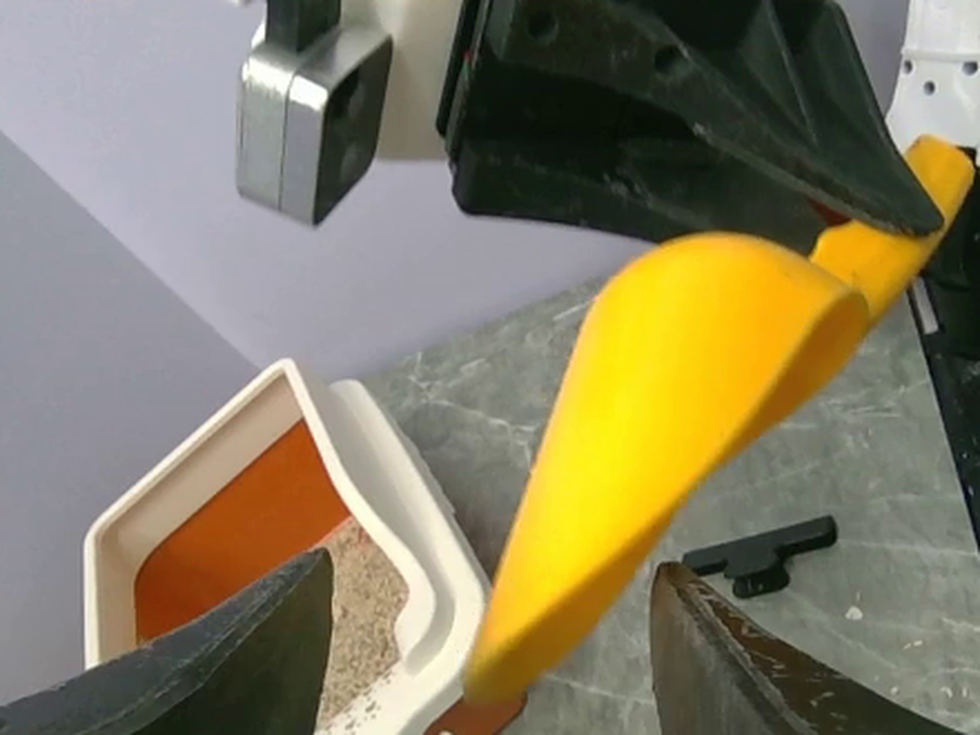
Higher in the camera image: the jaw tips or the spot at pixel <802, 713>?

The jaw tips.

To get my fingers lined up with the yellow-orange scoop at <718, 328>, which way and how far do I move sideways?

Right by 39 millimetres.

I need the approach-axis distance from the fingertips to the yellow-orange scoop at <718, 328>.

Approx. 36 millimetres.

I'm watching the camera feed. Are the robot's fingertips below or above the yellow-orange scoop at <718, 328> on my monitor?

Below.

